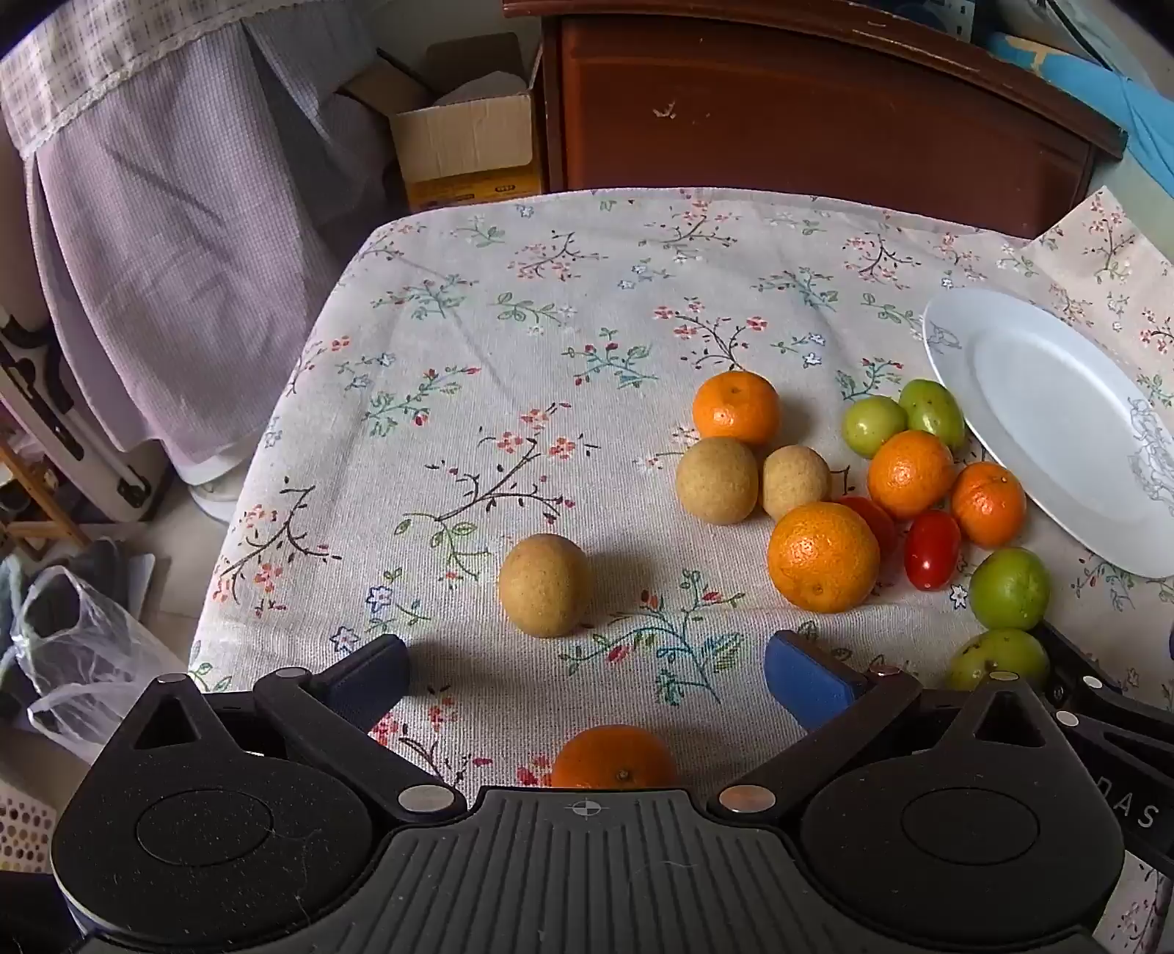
### Width of the lone tan round fruit please.
25mm

### Depth check: which is nearer the camera, the dark wooden cabinet or the lone tan round fruit?
the lone tan round fruit

### If I'm looking through this camera, how far away is the cardboard box?
387mm

### what's the real distance the dark wooden cabinet @ x=808, y=111 to the large orange @ x=824, y=556
308mm

